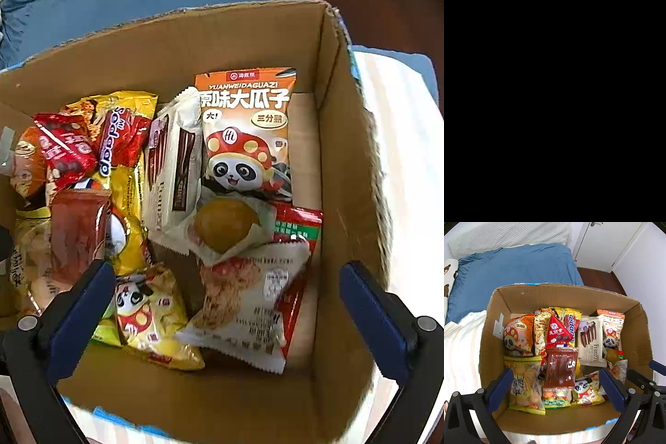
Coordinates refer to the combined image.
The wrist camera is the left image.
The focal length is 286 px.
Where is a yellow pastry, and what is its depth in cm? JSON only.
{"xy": [225, 224], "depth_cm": 18.8}
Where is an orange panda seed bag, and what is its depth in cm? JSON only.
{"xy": [244, 131], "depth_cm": 20.4}
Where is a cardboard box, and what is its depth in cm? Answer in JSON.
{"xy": [329, 126], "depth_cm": 19.5}
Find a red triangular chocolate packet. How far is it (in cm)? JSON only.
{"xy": [64, 150], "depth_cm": 19.8}
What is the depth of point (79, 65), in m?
0.200
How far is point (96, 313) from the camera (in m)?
0.088
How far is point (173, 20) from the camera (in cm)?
16.2
